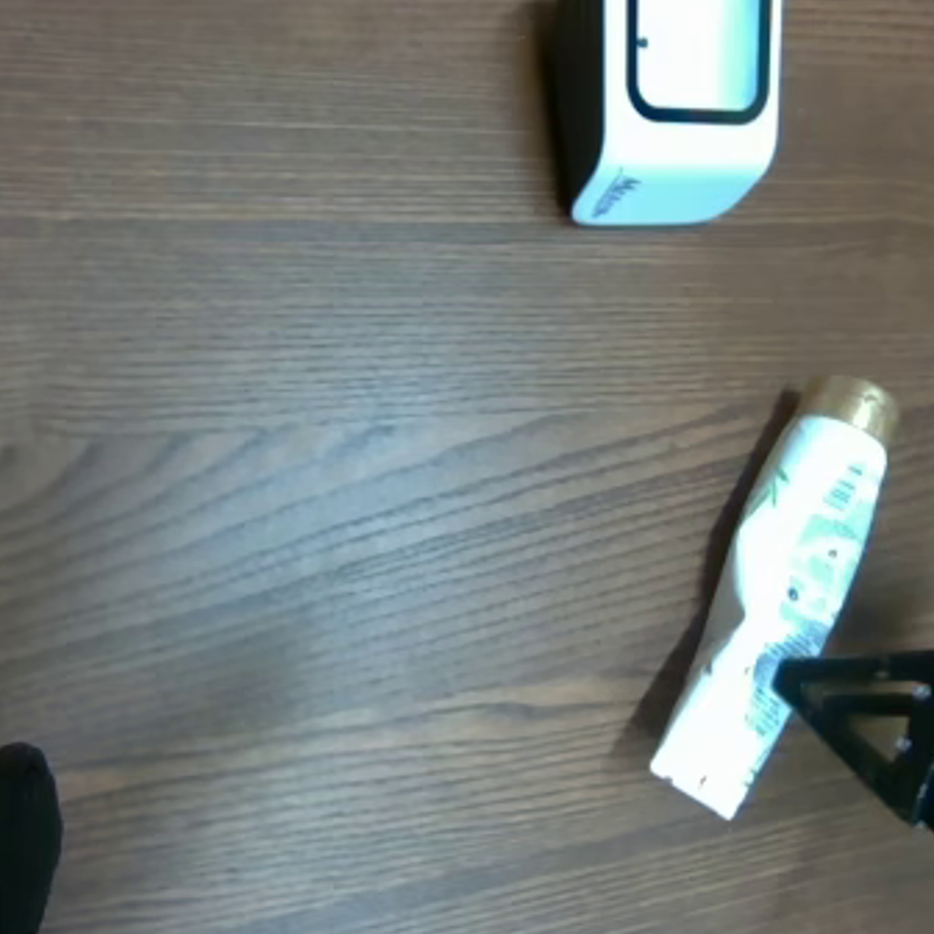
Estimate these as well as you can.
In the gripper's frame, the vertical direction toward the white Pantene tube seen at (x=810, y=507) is down.
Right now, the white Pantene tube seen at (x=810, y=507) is 35.1 centimetres from the gripper tips.
